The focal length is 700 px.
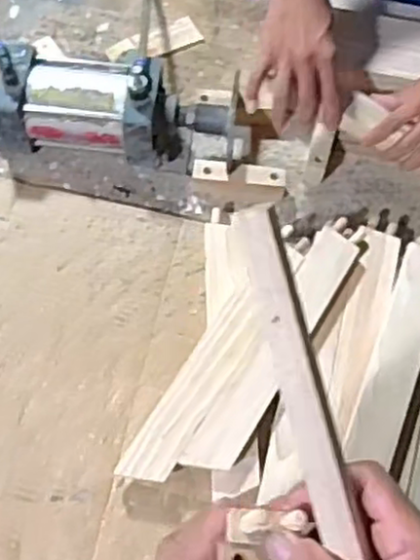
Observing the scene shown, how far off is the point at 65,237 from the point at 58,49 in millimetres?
279

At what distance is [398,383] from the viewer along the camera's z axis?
71.5 cm

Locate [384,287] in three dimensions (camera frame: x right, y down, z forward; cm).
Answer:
(18.5, 0.7, 76.4)

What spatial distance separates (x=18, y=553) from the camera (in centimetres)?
67.5

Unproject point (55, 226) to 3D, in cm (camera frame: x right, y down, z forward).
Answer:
(-17.9, -6.2, 79.5)

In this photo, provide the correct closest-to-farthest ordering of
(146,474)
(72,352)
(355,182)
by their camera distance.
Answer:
(146,474)
(72,352)
(355,182)

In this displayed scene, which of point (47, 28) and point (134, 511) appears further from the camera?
point (47, 28)

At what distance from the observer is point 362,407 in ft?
2.34

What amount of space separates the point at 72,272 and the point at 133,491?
0.792 ft

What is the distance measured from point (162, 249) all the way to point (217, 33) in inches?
13.74

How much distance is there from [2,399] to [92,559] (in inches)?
7.02

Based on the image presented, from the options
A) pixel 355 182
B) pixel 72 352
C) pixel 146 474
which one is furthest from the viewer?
pixel 355 182

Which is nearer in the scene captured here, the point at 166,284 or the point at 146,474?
the point at 146,474

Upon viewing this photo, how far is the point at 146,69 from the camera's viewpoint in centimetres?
76.5

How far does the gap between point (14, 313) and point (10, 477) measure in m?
0.17

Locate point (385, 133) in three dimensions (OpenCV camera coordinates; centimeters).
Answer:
(18.6, -15.6, 74.6)

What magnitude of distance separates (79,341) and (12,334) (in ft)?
0.24

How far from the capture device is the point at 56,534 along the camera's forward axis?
0.69 m

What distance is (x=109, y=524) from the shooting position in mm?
695

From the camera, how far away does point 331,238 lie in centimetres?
76.4

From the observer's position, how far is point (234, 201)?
32.02 inches

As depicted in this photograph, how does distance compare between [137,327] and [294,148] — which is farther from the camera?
[294,148]

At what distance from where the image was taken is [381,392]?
0.71 meters
